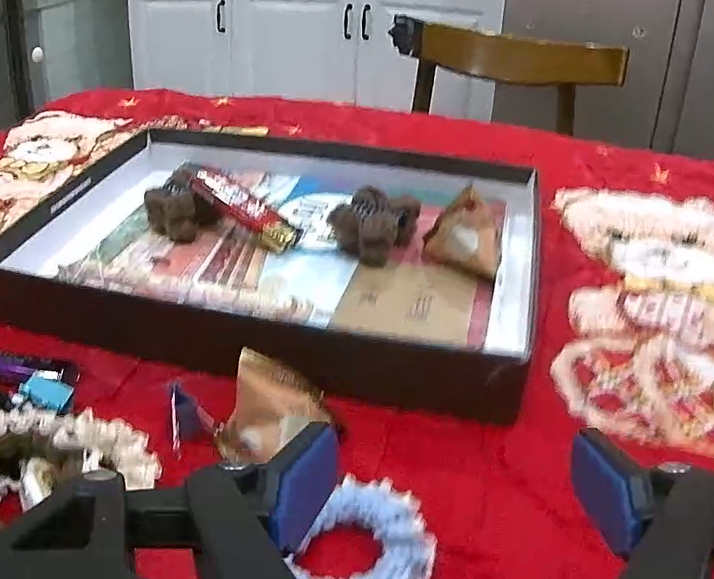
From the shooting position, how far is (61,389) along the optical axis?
28.3cm

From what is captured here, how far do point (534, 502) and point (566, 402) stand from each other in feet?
0.214

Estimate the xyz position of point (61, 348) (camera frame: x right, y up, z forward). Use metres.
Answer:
(-0.170, -0.033, 0.324)

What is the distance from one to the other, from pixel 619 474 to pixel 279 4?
196.6 centimetres

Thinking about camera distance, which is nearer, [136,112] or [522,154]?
[522,154]

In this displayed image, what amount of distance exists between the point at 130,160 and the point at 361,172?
191 millimetres

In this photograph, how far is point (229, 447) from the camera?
25.8cm

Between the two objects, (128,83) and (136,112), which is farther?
(128,83)

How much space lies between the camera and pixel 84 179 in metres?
0.426

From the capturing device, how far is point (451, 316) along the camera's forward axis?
1.102ft

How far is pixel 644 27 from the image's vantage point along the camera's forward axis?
1.197 meters

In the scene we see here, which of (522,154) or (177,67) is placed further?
(177,67)

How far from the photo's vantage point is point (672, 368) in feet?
0.943

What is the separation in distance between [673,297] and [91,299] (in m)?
0.334

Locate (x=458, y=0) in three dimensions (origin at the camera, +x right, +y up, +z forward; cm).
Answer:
(26.9, 83.7, 163.0)

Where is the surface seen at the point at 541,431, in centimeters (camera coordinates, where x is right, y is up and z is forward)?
(8.4, -6.6, 27.1)

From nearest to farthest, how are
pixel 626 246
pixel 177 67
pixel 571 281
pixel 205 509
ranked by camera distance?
pixel 205 509, pixel 571 281, pixel 626 246, pixel 177 67

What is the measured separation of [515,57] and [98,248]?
910mm

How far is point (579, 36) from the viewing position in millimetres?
1265

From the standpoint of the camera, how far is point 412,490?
0.246 m

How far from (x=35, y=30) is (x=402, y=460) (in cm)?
211.6

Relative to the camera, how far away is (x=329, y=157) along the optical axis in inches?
18.27

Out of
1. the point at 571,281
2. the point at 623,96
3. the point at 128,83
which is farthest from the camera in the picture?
the point at 128,83
